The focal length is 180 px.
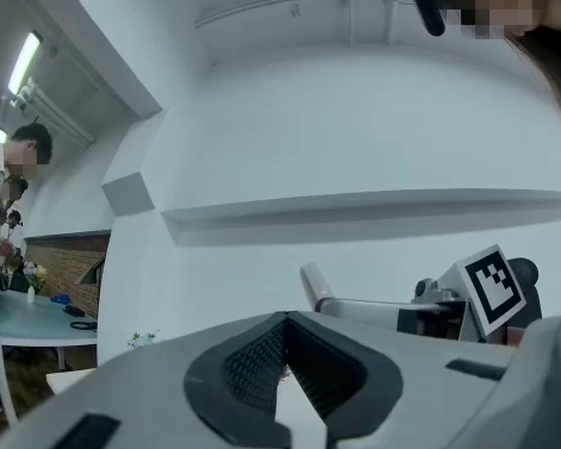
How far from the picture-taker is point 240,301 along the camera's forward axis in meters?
0.76

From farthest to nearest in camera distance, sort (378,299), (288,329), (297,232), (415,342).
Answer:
(297,232)
(378,299)
(288,329)
(415,342)

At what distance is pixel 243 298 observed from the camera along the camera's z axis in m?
0.76

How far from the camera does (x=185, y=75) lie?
1.08m

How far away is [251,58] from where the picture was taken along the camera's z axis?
1339 mm

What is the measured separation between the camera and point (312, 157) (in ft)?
2.47

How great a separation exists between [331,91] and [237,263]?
1120 mm

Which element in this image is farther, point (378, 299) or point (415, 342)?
point (378, 299)

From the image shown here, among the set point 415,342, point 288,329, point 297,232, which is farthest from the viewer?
point 297,232

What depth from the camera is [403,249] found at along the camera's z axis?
687 mm

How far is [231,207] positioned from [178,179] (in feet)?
1.30

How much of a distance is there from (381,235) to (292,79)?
1.16 m

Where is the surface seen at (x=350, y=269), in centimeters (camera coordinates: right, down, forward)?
(29.4, 19.0, 71.2)

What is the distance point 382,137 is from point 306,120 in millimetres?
387

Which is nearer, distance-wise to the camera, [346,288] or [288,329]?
[288,329]

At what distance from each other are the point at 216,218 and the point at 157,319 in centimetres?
60.4

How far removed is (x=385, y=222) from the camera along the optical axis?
0.74m

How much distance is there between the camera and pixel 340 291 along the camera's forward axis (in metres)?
0.69

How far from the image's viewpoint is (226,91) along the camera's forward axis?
115.9 cm

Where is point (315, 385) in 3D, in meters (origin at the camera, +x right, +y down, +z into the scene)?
(0.018, 0.086, 0.076)

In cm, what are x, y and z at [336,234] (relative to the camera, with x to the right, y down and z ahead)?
(24.8, 4.2, 77.6)

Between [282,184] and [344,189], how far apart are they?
0.822ft

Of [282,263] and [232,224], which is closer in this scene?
[282,263]
